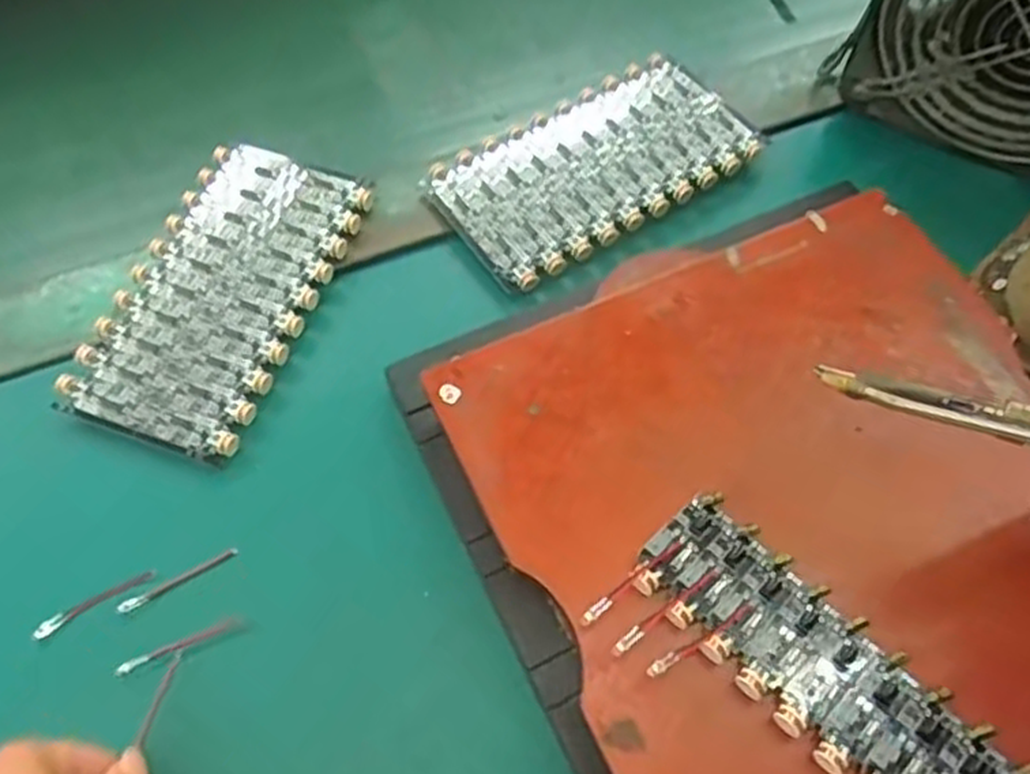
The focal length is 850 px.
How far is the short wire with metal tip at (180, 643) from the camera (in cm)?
32.7
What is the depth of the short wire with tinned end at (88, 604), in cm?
33.5
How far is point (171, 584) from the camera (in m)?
0.338
